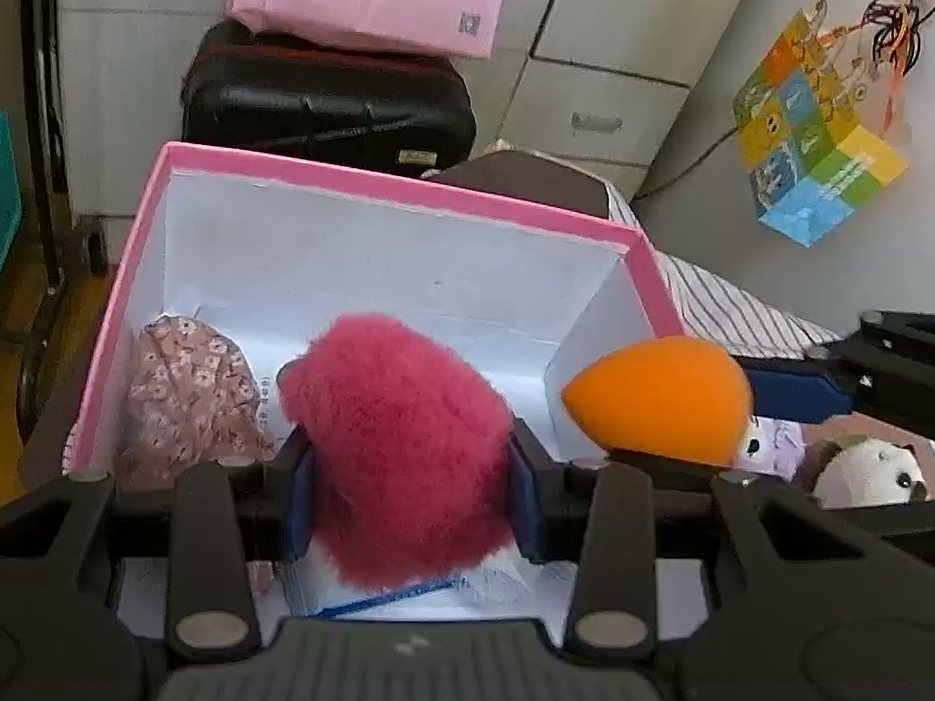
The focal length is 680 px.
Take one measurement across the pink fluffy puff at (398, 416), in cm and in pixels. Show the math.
Real size: about 5.6 cm
Edge pixels: (373, 314), (438, 577)
Size in pixels = sqrt((438 - 373)^2 + (577 - 314)^2) = 271 px
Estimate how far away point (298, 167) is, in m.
0.250
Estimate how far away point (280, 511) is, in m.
0.106
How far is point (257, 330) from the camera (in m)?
0.310
